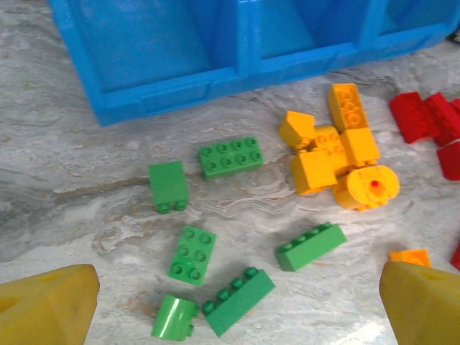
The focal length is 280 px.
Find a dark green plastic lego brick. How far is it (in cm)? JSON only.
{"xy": [235, 301], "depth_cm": 23.8}
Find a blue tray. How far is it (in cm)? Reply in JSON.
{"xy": [149, 57], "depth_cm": 32.9}
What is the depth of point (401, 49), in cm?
36.3
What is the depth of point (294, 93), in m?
0.357
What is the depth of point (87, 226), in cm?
26.3
